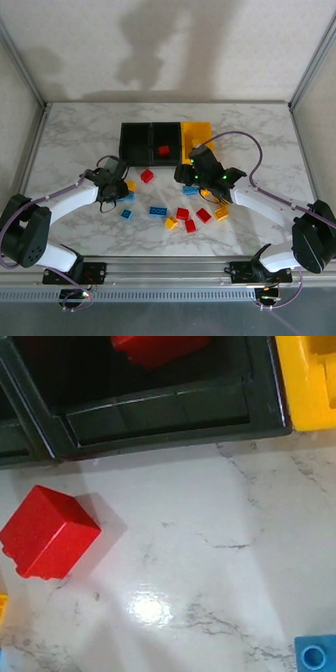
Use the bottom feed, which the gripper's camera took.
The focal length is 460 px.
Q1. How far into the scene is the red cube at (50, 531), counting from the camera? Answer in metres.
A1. Somewhere near 0.237 m.

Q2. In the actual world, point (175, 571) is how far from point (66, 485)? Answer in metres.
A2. roughly 0.091 m

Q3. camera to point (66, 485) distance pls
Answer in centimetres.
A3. Maybe 28.0 cm.

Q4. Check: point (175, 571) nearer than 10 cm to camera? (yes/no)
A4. No.

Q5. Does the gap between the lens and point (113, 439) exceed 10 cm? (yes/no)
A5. Yes.

